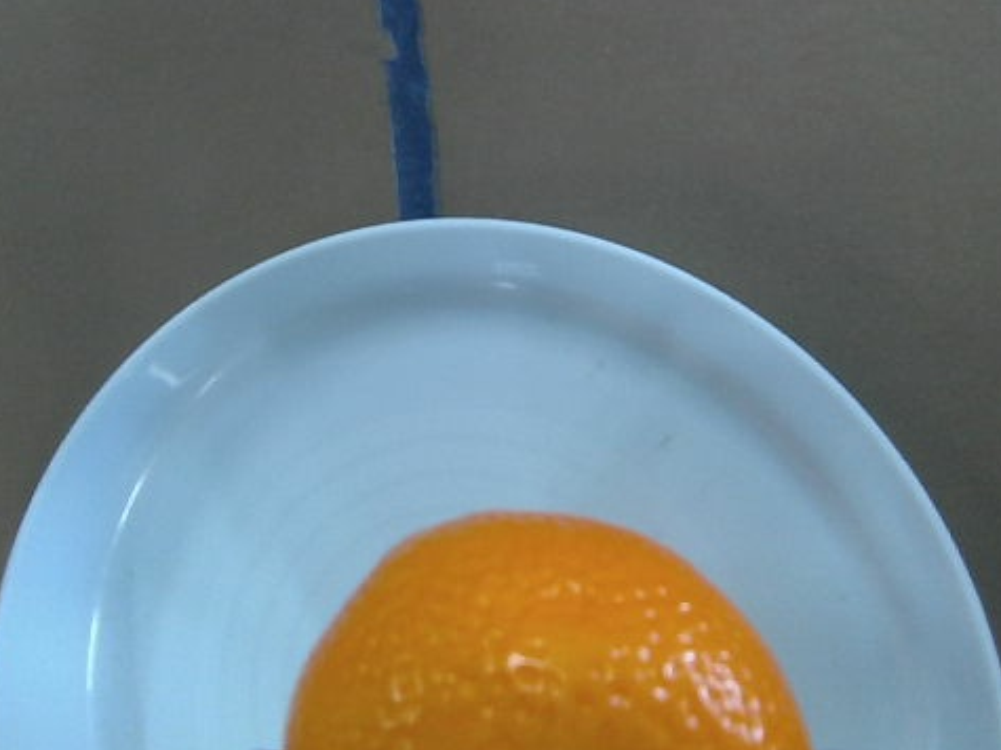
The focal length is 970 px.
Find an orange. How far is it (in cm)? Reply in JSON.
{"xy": [515, 641], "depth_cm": 15.3}
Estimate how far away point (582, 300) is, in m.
0.19
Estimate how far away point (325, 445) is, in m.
0.20
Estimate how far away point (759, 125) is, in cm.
19.7
